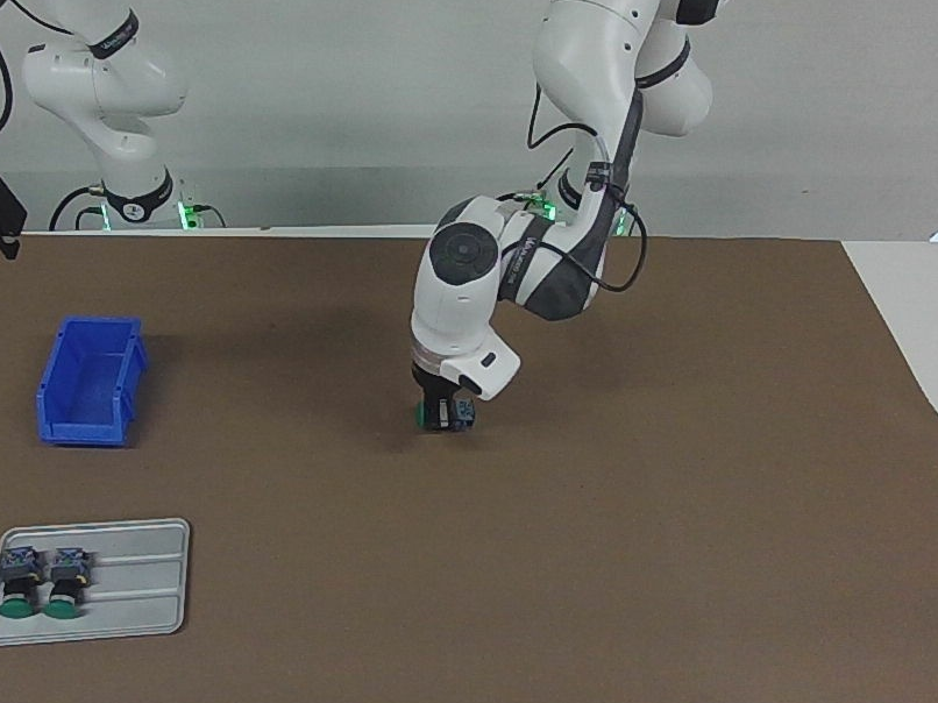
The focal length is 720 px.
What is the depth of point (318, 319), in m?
1.138
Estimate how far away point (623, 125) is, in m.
0.748
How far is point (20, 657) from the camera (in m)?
0.831
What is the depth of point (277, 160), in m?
1.855
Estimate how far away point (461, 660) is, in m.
0.839
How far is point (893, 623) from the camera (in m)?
0.873
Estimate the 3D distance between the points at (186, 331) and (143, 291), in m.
0.119
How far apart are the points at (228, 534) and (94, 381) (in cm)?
32.5
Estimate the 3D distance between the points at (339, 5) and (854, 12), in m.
1.148
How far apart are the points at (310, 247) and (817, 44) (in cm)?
133.6
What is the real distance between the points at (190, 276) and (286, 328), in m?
0.198
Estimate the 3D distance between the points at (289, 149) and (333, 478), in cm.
113.4
